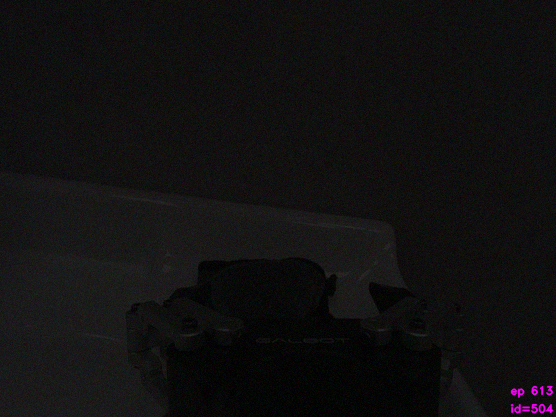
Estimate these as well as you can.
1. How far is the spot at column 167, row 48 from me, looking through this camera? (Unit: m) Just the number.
0.277
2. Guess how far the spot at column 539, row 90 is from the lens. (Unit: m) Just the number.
0.287
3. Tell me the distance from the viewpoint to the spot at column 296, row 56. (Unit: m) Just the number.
0.279
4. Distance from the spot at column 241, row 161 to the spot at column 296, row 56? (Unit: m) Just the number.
0.101
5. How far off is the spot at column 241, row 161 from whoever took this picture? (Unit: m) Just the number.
0.310
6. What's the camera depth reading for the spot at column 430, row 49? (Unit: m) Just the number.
0.276
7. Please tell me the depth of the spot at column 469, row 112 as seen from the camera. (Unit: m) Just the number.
0.294
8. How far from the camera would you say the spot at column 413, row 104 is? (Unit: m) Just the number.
0.292
